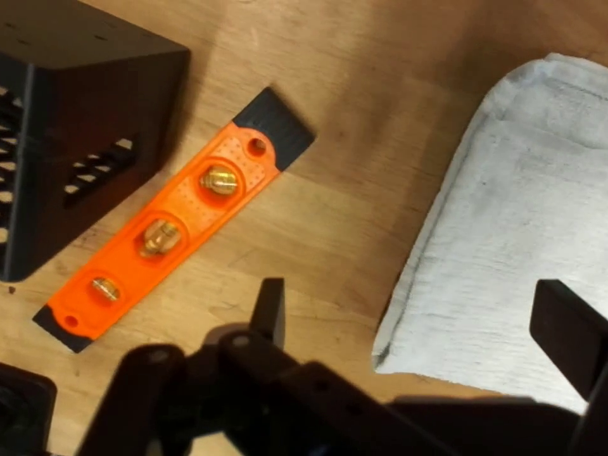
Is the width of the orange level above 0.078 m? Reply YES or NO.
NO

